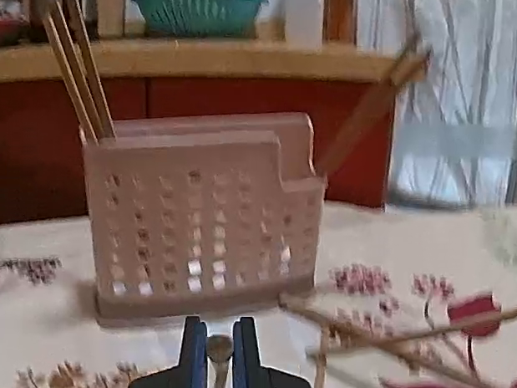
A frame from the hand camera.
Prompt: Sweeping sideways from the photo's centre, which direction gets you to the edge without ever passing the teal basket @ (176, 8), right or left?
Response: right

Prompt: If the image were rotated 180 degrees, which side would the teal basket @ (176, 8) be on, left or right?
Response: right

